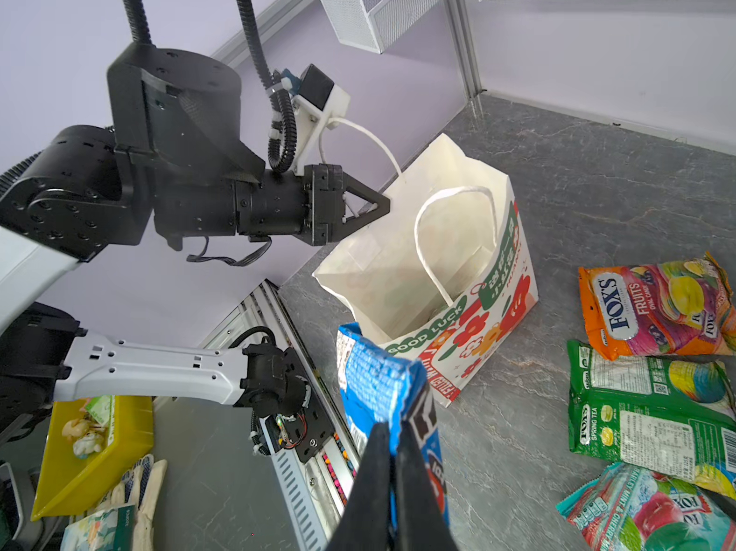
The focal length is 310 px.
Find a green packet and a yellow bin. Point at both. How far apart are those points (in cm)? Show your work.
Green packet: at (653, 416), depth ~ 33.4 cm
Yellow bin: at (74, 482), depth ~ 58.7 cm
Offset across the image ~ 89.9 cm
Depth offset = 58.7 - 33.4 = 25.3 cm
Total distance = sqrt(offset across the image**2 + depth offset**2) = sqrt(89.9**2 + 25.3**2) = 93.4 cm
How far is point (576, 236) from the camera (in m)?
0.516
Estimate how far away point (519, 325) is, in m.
0.481
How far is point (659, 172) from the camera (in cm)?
51.1
